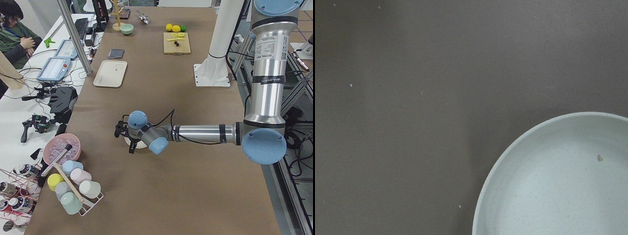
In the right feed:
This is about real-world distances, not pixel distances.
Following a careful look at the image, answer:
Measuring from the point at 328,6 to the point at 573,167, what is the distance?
0.855 ft

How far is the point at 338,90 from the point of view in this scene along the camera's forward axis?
235 millimetres

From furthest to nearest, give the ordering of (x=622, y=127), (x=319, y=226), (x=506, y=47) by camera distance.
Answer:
(x=506, y=47) → (x=622, y=127) → (x=319, y=226)

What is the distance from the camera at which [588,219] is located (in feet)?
0.76

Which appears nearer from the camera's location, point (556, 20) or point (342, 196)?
point (342, 196)

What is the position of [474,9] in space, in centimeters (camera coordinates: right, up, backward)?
(0.3, 10.2, -26.5)

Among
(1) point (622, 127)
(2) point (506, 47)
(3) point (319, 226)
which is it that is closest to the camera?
(3) point (319, 226)

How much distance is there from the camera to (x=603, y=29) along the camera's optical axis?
27.6 cm

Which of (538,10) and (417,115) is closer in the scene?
(417,115)

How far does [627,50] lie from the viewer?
0.28 meters

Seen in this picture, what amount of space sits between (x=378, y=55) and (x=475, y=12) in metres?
0.10

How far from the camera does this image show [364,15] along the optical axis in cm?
25.2

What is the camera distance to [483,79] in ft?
0.82

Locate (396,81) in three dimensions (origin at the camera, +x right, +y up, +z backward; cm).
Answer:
(-6.5, 3.1, -24.2)

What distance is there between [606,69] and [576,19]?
57mm

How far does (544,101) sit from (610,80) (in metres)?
0.07

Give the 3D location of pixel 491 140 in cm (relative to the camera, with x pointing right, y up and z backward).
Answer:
(1.8, -2.0, -24.1)

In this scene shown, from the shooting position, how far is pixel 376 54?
0.24m

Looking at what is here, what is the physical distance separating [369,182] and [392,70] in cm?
9.8

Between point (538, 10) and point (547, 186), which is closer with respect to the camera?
point (547, 186)

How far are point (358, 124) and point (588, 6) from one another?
247 mm

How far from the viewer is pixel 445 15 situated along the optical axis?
0.26 metres

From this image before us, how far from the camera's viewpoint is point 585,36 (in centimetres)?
27.2
